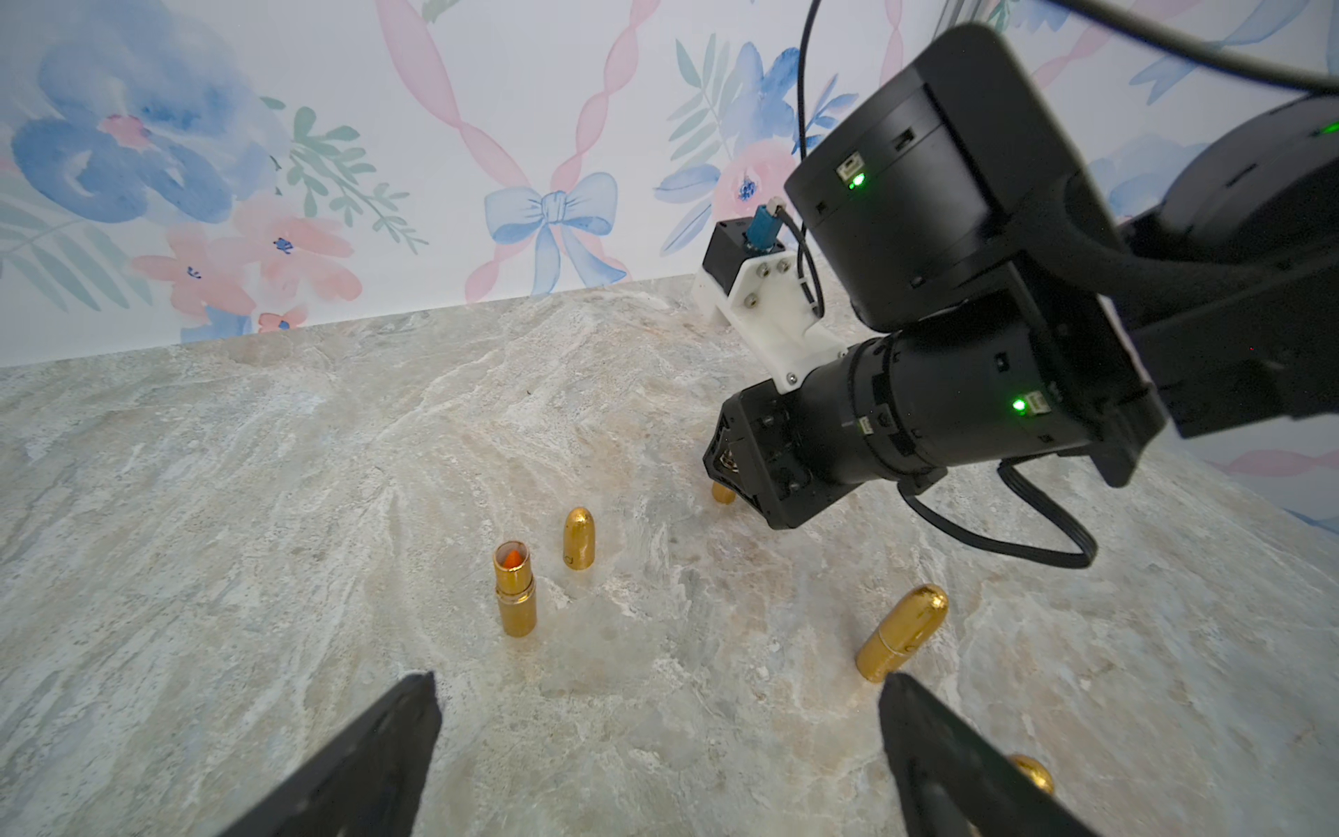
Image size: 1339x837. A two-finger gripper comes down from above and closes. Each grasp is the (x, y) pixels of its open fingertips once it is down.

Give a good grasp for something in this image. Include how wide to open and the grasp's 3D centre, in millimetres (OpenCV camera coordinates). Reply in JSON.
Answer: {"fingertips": [[545, 547], [615, 550]], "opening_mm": 43, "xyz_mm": [-49, 72, 288]}

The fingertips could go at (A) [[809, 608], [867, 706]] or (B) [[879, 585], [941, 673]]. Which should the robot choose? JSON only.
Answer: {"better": "B", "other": "misses"}

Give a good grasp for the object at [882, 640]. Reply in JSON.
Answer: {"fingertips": [[882, 601], [933, 656]]}

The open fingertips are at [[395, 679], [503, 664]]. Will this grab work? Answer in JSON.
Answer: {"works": false, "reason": "misses"}

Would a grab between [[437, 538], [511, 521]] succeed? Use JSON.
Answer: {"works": false, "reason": "misses"}

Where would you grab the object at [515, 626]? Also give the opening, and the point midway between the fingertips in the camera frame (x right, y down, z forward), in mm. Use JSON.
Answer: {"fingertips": [[476, 603], [555, 583]], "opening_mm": 39, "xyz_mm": [-74, 81, 241]}

